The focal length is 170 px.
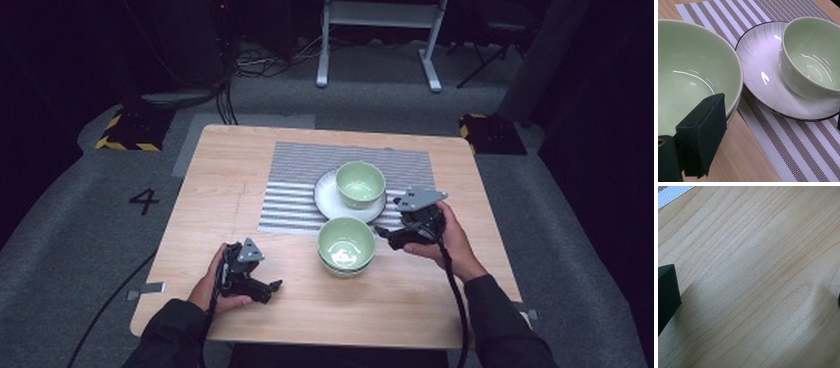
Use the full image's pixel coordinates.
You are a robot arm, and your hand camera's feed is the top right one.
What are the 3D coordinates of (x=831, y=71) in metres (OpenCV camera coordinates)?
(0.132, -0.031, 0.248)

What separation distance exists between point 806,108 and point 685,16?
253 mm

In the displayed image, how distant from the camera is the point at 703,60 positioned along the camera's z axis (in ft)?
0.61

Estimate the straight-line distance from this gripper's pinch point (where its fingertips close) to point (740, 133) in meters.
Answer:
0.11

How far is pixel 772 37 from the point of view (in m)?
0.28

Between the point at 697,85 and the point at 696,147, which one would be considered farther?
the point at 697,85

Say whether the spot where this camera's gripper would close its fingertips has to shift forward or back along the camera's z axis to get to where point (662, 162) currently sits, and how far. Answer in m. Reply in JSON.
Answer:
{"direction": "back", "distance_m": 0.056}

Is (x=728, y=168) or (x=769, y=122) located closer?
(x=728, y=168)

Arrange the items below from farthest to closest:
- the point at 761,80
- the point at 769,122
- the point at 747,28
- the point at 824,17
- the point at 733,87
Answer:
1. the point at 824,17
2. the point at 747,28
3. the point at 761,80
4. the point at 769,122
5. the point at 733,87

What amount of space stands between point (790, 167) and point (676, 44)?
0.608 ft

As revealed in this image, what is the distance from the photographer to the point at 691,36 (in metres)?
0.17

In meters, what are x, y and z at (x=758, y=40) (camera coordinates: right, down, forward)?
(0.016, -0.082, 0.268)

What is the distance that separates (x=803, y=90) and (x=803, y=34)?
10.2cm

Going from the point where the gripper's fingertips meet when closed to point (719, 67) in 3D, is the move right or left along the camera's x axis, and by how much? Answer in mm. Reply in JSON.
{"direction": "left", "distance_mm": 53}

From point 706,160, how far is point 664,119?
0.403 ft

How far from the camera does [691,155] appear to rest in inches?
2.64

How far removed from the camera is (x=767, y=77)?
0.805 feet

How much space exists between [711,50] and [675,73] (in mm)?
51

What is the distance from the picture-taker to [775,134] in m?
0.21

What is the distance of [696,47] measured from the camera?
0.18 metres

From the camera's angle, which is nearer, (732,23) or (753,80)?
(753,80)

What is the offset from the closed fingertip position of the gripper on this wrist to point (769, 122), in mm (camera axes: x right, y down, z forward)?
(5, 35, 106)

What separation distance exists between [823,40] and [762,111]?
146 millimetres

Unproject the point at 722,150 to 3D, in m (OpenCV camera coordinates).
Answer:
(-0.029, 0.068, 0.192)

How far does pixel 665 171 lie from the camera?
0.168 ft

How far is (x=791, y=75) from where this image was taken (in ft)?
0.62

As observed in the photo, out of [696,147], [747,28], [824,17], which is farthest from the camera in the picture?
[824,17]
